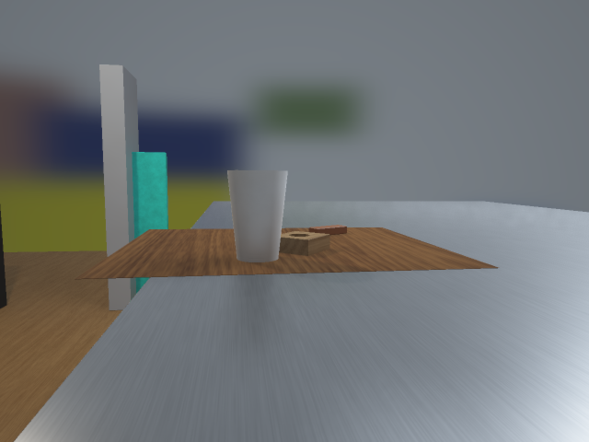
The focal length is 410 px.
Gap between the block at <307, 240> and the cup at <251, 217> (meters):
0.02
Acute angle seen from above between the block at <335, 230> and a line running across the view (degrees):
37
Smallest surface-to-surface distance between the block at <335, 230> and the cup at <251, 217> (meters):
0.17
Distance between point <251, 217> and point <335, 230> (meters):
0.26
